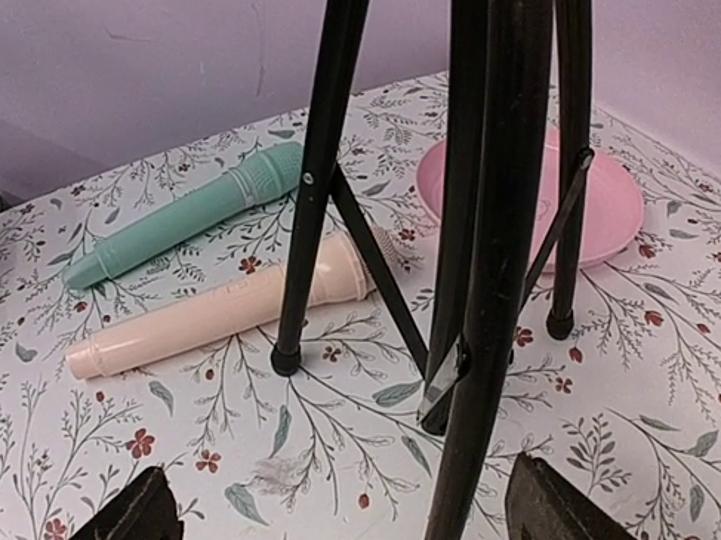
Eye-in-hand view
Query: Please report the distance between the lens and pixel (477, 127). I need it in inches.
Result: 5.6
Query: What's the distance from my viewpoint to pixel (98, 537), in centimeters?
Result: 6.6
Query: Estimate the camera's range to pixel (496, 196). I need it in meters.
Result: 0.102
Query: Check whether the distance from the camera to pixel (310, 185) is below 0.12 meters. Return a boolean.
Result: False
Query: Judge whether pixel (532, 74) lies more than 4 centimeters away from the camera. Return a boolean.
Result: True
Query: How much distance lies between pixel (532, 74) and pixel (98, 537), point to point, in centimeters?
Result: 11.3
